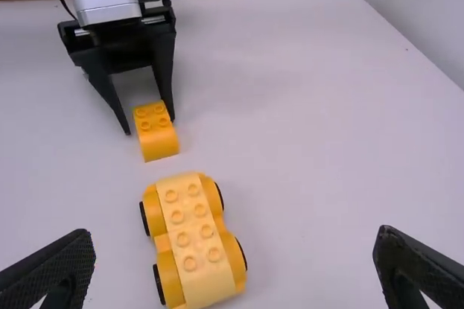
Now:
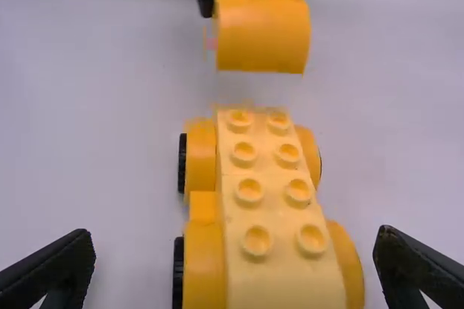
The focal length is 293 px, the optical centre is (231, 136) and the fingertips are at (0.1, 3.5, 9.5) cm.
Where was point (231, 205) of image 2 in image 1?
[175, 247]
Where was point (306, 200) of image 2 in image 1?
[210, 234]
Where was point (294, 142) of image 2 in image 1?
[202, 200]
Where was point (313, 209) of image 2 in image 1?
[215, 236]
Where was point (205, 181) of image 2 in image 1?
[161, 228]
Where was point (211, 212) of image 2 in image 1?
[167, 247]
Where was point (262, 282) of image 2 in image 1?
[195, 280]
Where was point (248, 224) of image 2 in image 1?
[184, 255]
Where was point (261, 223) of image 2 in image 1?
[190, 253]
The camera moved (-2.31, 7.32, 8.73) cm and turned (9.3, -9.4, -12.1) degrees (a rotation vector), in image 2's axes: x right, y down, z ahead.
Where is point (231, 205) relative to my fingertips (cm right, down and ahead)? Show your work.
In image 1: (175, 247)
Lens distortion: small
With the camera's turn undone = (175, 247) rotated by (-9.3, 9.4, 12.1) degrees = (193, 291)
Disparity in y = 291 - 205 = 86 px
Pixels from centre = 291 - 136 = 155 px
Depth = (focal length * move down - pixels from centre * move ahead) / disparity = (293 * 7.32 - 155 * 8.73) / 86 = (2144.76 - 1353.15) / 86 = 791.61 / 86 = 9.2 cm
Right of the camera = (x - centre x) * depth / focal length = (231 - 231) * 9.2 / 293 = 0.0 cm
Down from the camera = (y - centre y) * depth / focal length = (205 - 136) * 9.2 / 293 = 2.2 cm
Offset = (right, down, depth) - fingertips = (0.0, 2.2, 9.2) - (0.1, 3.5, 9.5) = (-0.1, -1.3, -0.3) cm
If I closed now, would that point be between the fingertips? maybe
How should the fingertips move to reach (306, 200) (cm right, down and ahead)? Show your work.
In image 1: (210, 234)
Lens distortion: small
With the camera's turn undone = (210, 234) rotated by (-9.3, 9.4, 12.1) degrees = (231, 288)
Disparity in y = 288 - 200 = 88 px
Pixels from centre = 288 - 136 = 152 px
Depth = (focal length * move down - pixels from centre * move ahead) / disparity = (293 * 7.32 - 152 * 8.73) / 88 = (2144.76 - 1326.96) / 88 = 817.8 / 88 = 9.3 cm
Right of the camera = (x - centre x) * depth / focal length = (306 - 231) * 9.3 / 293 = 2.4 cm
Down from the camera = (y - centre y) * depth / focal length = (200 - 136) * 9.3 / 293 = 2.0 cm
Offset = (right, down, depth) - fingertips = (2.4, 2.0, 9.3) - (0.1, 3.5, 9.5) = (2.3, -1.5, -0.2) cm
If I closed now, would that point be between the fingertips? maybe
